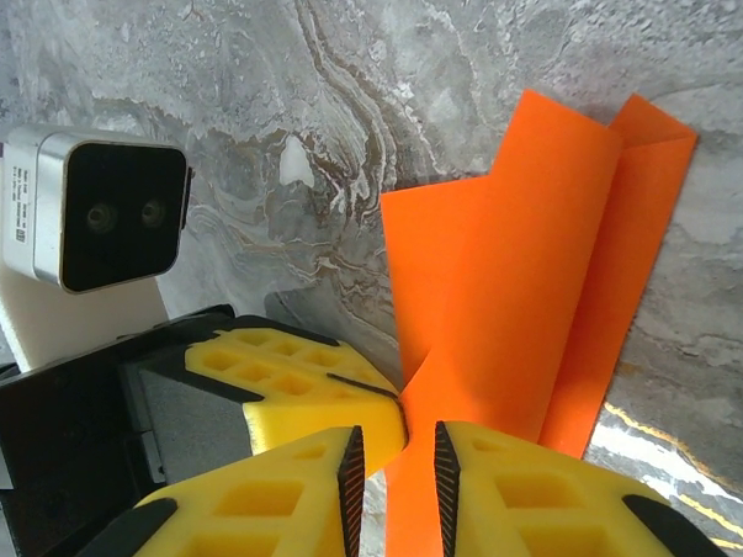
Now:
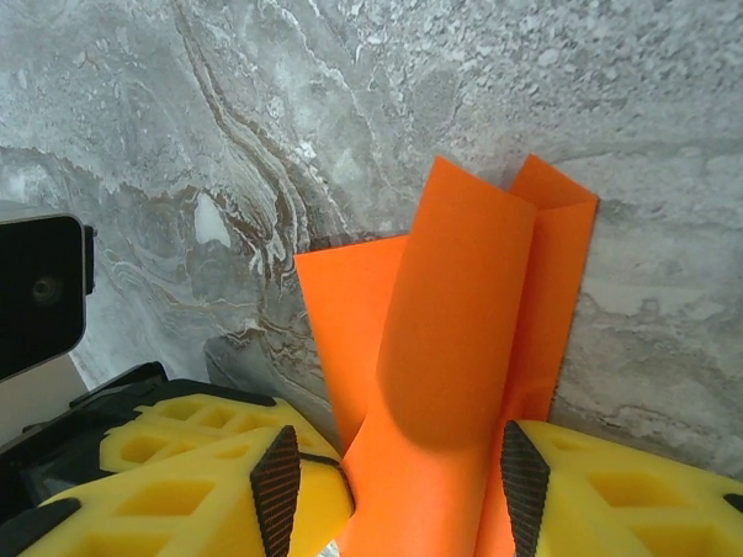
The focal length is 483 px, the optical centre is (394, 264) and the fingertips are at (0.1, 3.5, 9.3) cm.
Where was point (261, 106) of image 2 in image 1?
[363, 50]
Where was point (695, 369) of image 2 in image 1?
out of view
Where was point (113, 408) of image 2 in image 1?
[193, 330]
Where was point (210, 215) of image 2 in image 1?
[296, 156]
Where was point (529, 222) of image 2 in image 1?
[616, 151]
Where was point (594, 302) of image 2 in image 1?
[684, 232]
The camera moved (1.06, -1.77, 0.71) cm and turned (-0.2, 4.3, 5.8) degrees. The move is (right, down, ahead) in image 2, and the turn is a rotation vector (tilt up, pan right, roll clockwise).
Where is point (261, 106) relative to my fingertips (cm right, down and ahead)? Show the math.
In image 1: (363, 50)
Lens distortion: small
Without the rotation = (363, 50) rotated by (0.2, -4.3, -5.8) degrees = (304, 52)
Shift in y = 52 - 106 = -54 px
Pixels from centre = 52 - 264 = -212 px
Depth = (focal length * move down - pixels from centre * move ahead) / shift = (483 * (-1.77) - (-212) * 0.71) / (-54) = (-854.91 - (-150.52)) / (-54) = -704.39 / (-54) = 13.0 cm
Right of the camera = (x - centre x) * depth / focal length = (261 - 394) * 13.0 / 483 = -3.6 cm
Down from the camera = (y - centre y) * depth / focal length = (106 - 264) * 13.0 / 483 = -4.3 cm
Offset = (right, down, depth) - fingertips = (-3.6, -4.3, 13.0) - (0.1, 3.5, 9.3) = (-3.7, -7.8, 3.7) cm
Between the fingers? no
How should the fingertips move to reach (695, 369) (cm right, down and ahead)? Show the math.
In image 1: out of view, so can't triangulate
Depth by eye: about 7.5 cm
Right of the camera = (x - centre x) * depth / focal length = (695 - 394) * 7.5 / 483 = 4.7 cm
Down from the camera = (y - centre y) * depth / focal length = (369 - 264) * 7.5 / 483 = 1.6 cm
Offset = (right, down, depth) - fingertips = (4.7, 1.6, 7.5) - (0.1, 3.5, 9.3) = (4.6, -1.9, -1.8) cm
Between the fingers? no
